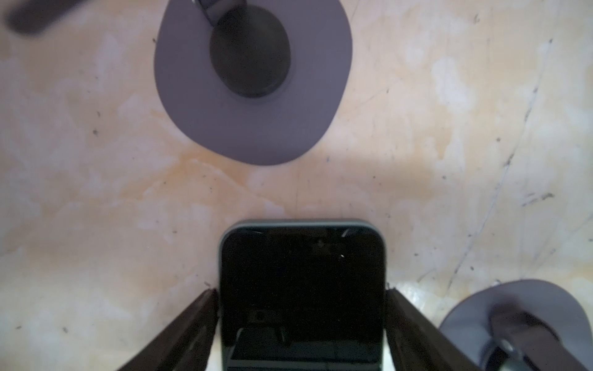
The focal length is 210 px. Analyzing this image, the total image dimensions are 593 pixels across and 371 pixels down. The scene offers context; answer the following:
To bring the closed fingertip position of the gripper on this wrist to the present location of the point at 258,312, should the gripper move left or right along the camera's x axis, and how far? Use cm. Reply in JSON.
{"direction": "left", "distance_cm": 1.7}

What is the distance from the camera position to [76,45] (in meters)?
0.09

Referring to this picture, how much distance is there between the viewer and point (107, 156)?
9.3cm

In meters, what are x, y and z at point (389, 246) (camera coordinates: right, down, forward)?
(0.042, 0.028, 0.099)

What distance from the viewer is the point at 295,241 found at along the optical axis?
0.287 ft

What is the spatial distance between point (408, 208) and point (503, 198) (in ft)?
0.15

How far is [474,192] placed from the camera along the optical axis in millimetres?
99

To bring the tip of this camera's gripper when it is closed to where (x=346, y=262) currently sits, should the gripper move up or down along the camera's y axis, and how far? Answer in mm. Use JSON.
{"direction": "up", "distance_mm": 20}

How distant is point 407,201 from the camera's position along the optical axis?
9.8 centimetres

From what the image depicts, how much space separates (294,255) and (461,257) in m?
0.08

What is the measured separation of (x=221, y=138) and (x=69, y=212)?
75 mm

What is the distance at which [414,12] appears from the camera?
0.09m

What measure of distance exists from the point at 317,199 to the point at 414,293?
0.208 feet

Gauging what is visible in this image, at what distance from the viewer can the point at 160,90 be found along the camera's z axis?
0.298 feet

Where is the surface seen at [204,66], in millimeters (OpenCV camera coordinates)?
(-42, -47, 90)

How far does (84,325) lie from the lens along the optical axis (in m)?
0.10

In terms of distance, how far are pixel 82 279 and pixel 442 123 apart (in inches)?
7.02

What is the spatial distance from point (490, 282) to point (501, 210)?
33 millimetres

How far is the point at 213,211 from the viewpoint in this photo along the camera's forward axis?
9.6cm

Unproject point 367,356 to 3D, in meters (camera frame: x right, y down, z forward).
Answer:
(0.029, 0.071, 0.091)

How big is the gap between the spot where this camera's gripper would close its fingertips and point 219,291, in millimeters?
37

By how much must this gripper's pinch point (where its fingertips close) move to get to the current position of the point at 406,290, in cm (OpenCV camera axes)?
(5.2, -0.3, 0.7)
